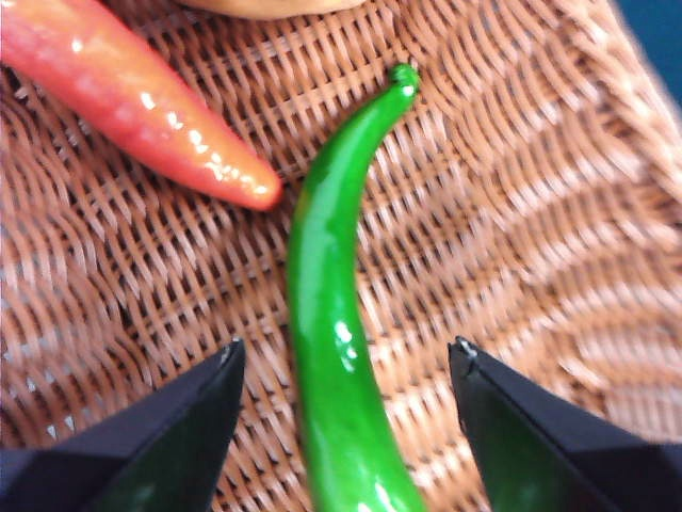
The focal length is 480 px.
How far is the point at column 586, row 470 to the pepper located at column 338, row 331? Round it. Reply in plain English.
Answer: Roughly 3 in in a straight line.
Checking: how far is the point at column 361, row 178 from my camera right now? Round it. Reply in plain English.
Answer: Roughly 6 in.
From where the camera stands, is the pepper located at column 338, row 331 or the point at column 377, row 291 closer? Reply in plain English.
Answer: The pepper located at column 338, row 331 sits closer.
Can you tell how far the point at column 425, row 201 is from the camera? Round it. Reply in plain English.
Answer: Depth: 7 in.
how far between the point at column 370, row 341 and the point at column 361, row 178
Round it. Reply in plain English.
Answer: It's about 2 in.
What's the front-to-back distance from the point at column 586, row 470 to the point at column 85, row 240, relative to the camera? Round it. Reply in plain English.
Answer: The gap is 4 in.
